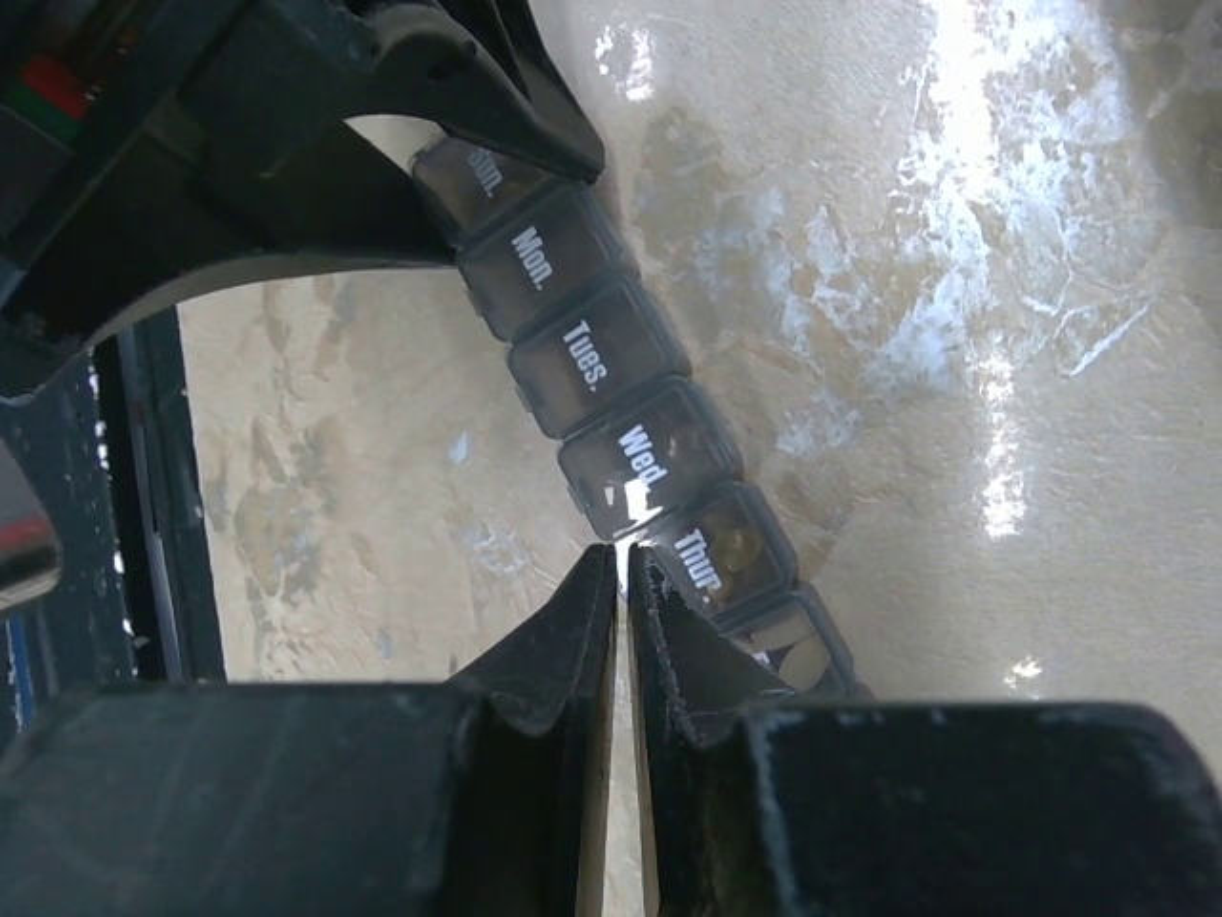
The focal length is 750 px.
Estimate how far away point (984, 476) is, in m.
0.18
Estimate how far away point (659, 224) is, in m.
0.20
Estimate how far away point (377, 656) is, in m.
0.24
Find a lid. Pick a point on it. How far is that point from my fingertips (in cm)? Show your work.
Where the fingertips would meet: at (619, 560), depth ≈ 14.9 cm
Lid: at (642, 459), depth ≈ 18.2 cm
Forward = object depth - fingertip depth = 18.2 - 14.9 = 3.3 cm
Right of the fingertips ≈ 0.5 cm
Down from the fingertips ≈ -2.0 cm
Straight-line distance = √(forward² + right² + down²) = √(3.3² + 0.5² + (-2.0)²) = 3.9 cm
